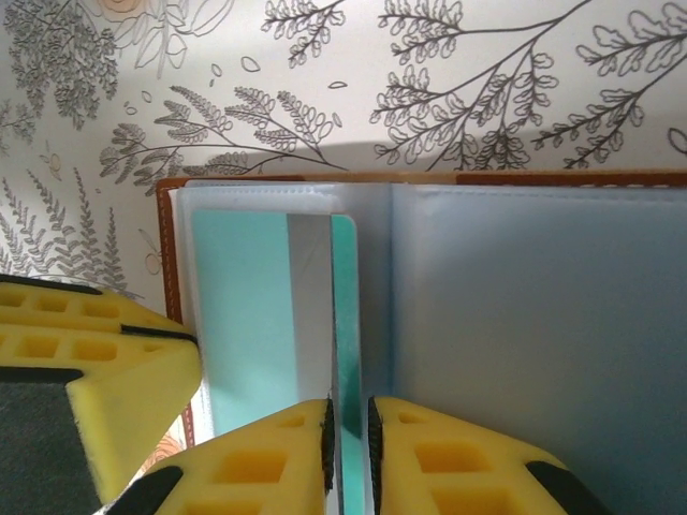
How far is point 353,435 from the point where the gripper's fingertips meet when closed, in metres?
0.005

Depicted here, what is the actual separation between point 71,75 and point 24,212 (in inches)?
3.28

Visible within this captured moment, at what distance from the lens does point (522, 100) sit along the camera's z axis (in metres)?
0.080

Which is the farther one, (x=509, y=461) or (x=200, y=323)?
(x=200, y=323)

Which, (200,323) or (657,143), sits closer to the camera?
(657,143)

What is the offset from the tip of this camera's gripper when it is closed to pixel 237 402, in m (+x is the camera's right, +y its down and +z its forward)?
(-0.033, 0.006, 0.027)

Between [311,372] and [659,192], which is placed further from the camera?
[311,372]

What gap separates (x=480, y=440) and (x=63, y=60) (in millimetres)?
193

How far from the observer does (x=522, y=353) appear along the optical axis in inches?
2.85

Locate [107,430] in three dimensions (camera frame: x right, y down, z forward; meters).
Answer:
(-0.055, 0.040, 0.096)

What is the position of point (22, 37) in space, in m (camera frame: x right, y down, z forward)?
(-0.136, -0.092, 0.174)

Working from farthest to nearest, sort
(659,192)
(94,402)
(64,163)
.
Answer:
(64,163)
(94,402)
(659,192)

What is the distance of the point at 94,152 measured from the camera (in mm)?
161

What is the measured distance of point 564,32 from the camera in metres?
0.074

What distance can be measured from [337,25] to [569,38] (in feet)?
0.165

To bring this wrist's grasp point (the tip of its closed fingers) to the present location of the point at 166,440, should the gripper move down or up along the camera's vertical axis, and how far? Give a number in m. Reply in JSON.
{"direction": "down", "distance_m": 0.039}

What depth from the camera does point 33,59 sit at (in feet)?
0.566

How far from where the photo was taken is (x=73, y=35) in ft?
0.507

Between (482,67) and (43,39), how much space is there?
177mm

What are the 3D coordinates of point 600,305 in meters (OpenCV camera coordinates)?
(0.040, 0.008, 0.065)

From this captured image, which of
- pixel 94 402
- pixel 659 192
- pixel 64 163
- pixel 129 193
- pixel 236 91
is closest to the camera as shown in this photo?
pixel 659 192

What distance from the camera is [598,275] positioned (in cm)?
6.5

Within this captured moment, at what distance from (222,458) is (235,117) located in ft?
0.296

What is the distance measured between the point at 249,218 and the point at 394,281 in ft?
0.133

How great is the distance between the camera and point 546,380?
71 millimetres

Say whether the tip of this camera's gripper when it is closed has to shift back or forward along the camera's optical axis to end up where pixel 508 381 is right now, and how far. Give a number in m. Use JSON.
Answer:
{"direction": "back", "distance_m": 0.019}

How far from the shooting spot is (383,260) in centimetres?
8.8
